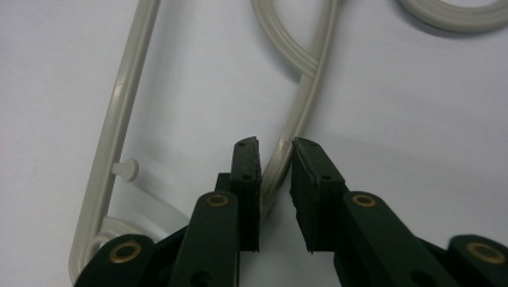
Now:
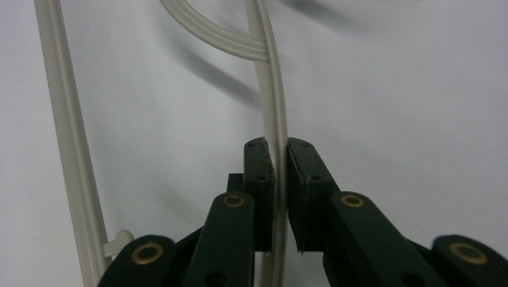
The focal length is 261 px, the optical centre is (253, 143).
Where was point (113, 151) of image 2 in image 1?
hidden
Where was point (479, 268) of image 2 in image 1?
on the gripper
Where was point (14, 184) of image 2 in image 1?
hidden
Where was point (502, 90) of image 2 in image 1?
out of view
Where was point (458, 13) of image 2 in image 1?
out of view
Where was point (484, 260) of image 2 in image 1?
on the gripper
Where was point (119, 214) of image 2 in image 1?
hidden
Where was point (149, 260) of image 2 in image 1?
on the gripper
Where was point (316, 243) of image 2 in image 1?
on the gripper
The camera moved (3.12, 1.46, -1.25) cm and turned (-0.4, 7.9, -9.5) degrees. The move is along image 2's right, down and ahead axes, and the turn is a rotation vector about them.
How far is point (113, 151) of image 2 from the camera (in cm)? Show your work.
In image 1: hidden, so can't triangulate
Depth ≈ 12.8 cm
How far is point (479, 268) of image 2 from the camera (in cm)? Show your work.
In image 1: it moves with the camera, so can't triangulate
Depth ≈ 5.2 cm
